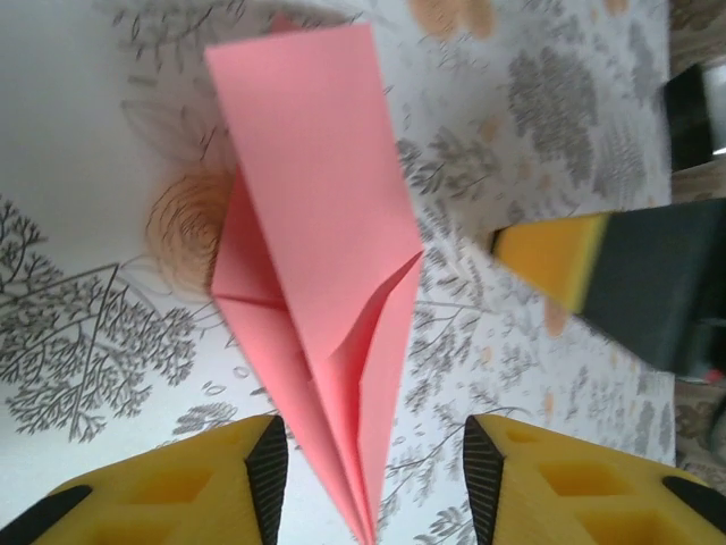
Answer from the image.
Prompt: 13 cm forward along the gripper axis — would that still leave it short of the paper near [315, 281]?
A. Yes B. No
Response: B. No

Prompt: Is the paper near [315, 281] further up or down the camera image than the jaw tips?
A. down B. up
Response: B. up

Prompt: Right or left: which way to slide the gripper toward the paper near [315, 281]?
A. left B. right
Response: A. left

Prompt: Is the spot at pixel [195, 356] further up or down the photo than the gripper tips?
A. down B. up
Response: B. up

